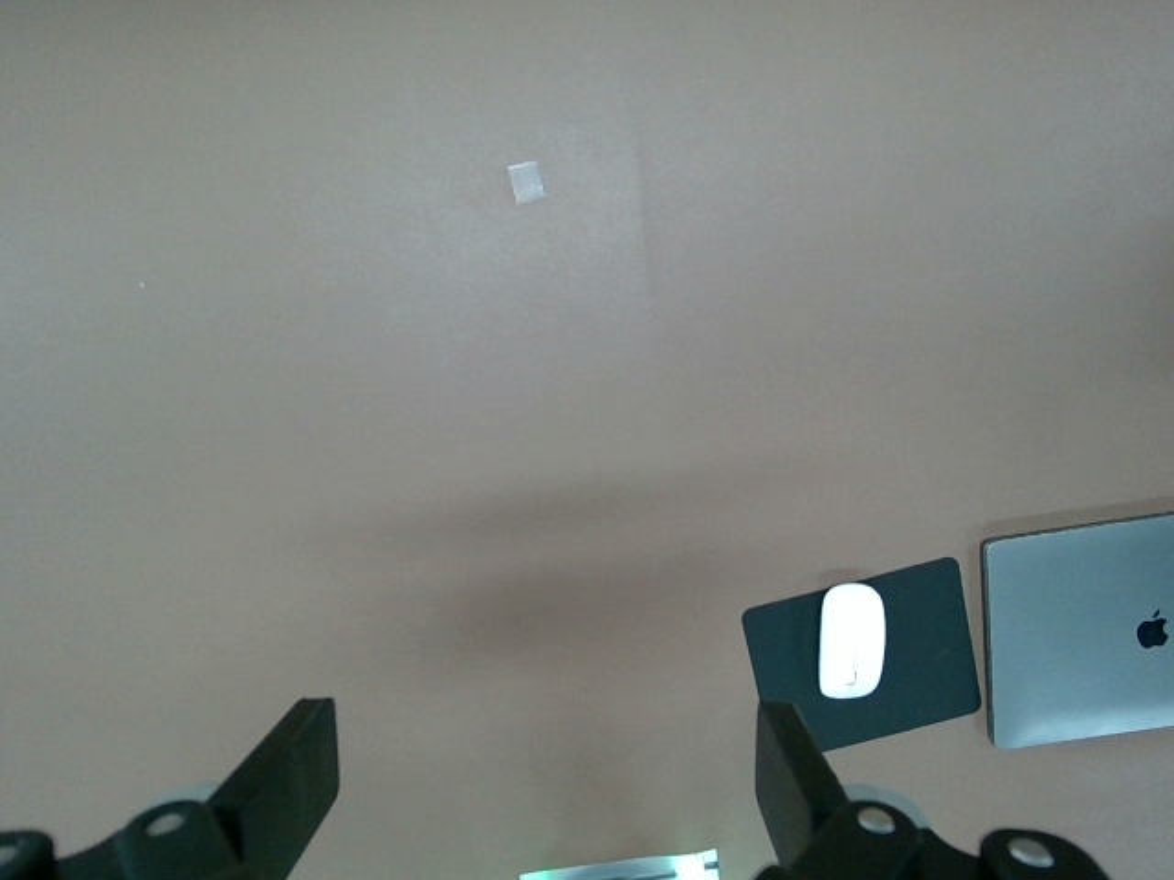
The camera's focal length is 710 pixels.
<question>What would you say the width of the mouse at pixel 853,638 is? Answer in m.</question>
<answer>Approximately 0.060 metres.</answer>
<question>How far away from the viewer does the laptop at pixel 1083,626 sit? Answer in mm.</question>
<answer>Approximately 663 millimetres.</answer>
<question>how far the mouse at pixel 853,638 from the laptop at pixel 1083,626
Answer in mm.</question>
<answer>Approximately 223 millimetres.</answer>
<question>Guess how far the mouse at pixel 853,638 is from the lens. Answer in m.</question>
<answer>Approximately 0.648 metres.</answer>
